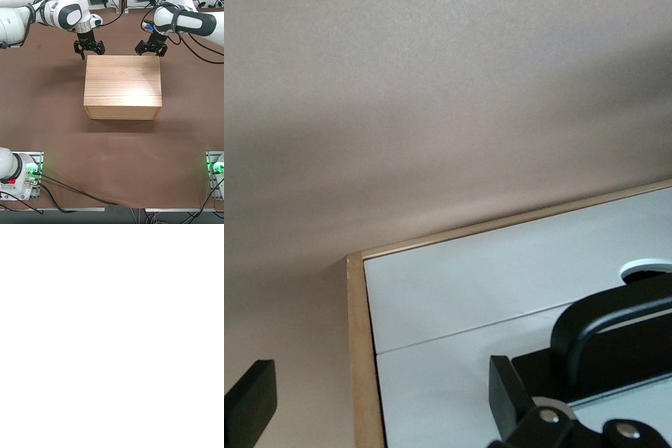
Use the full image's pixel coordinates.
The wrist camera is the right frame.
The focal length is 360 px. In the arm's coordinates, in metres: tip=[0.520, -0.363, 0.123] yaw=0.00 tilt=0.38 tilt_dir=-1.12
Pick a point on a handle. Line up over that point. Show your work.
Handle: pixel (628, 318)
Going straight down, the gripper lands at: (364, 243)
Gap right in the picture ≈ 0.095 m
Gap up in the picture ≈ 0.031 m, ignoring height (the point only appears below the landing spot because of the viewpoint)
Picture right, in the arm's axes = (cos(yaw), sin(yaw)) = (cos(0.00), sin(0.00)) = (1.000, 0.000)
Picture up, in the arm's axes = (-sin(yaw), cos(yaw)) = (0.000, 1.000)
Move = gap right × picture right + gap up × picture up = 0.095 × (1.000, 0.000) + 0.031 × (0.000, 1.000) = (0.095, 0.031) m
Target = tip + move = (0.520, -0.363) + (0.095, 0.031) = (0.615, -0.332) m
Distance to move = √(0.095² + 0.031²) = 0.100 m
Lined up before moving (within 0.02 m)? 0.100 ≥ 0.02, so no
